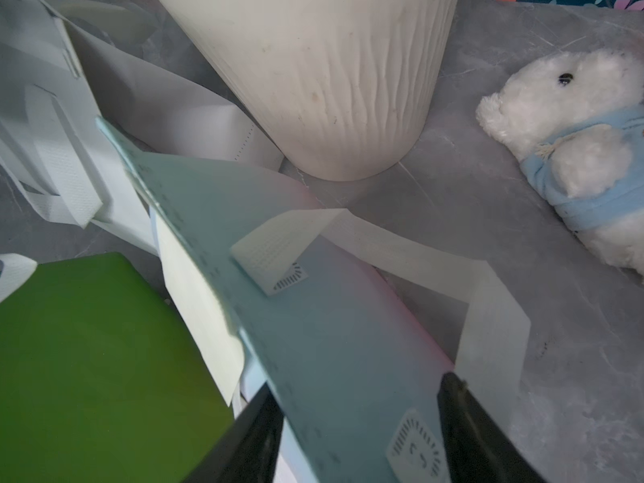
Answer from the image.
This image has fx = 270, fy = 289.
Question: How long would a straight line from the spot at pixel (48, 56) to the spot at pixel (610, 305) be, in cm?
Answer: Close to 47 cm.

Question: What depth does the camera see the spot at pixel (580, 95) at, in cm?
Answer: 21 cm.

Question: Measure the straight-line distance from the spot at pixel (643, 308) to the spot at pixel (329, 67). I need it in cm.
Answer: Around 36 cm.

Question: what's the real distance the spot at pixel (580, 95) to the spot at pixel (616, 354)
I need it in cm.
Answer: About 23 cm.

Question: Now determine: the spot at pixel (643, 308) or the spot at pixel (329, 67), which is farther from the camera?
Answer: The spot at pixel (643, 308) sits farther back.

Question: Distance of the spot at pixel (610, 305) from camera < 10 cm?
Answer: no

